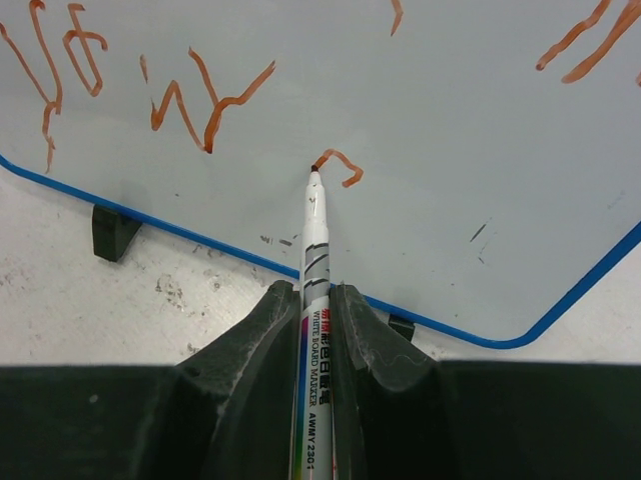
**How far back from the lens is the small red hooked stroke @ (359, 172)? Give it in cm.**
The depth is 17.2 centimetres.

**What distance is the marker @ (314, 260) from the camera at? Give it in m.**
The camera is 0.144 metres from the marker @ (314, 260).

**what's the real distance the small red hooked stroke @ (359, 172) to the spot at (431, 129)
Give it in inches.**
1.3 inches or so.

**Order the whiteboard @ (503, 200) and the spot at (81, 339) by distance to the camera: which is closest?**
That's the whiteboard @ (503, 200).

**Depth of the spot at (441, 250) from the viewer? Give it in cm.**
It's about 18.8 centimetres away.

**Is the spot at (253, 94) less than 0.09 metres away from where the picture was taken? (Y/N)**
N

